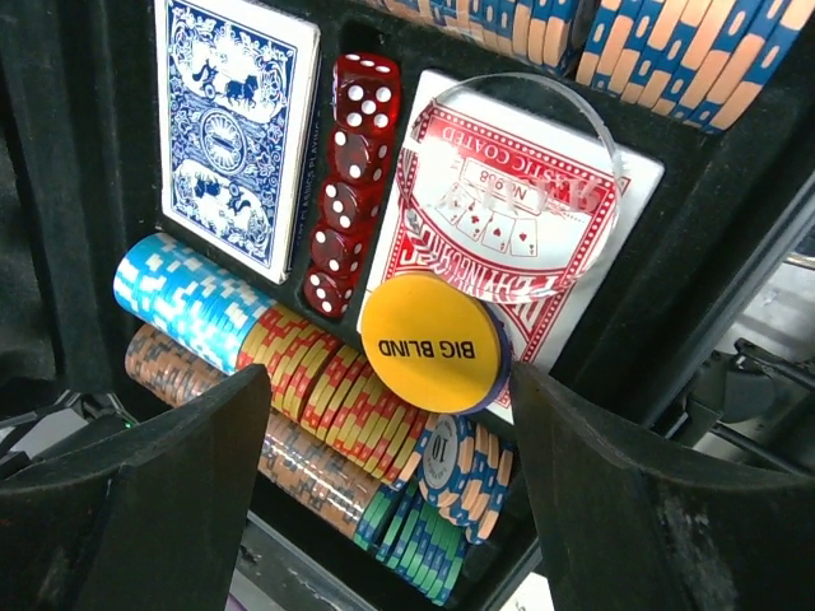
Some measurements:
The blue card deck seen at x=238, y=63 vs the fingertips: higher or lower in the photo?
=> Higher
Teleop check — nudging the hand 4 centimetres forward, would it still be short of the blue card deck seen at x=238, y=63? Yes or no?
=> Yes
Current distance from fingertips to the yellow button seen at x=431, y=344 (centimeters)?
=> 1.6
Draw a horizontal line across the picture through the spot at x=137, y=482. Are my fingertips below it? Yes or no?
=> No
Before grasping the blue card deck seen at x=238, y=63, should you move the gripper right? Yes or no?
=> No
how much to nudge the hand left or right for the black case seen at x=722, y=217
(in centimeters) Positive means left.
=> -6.6
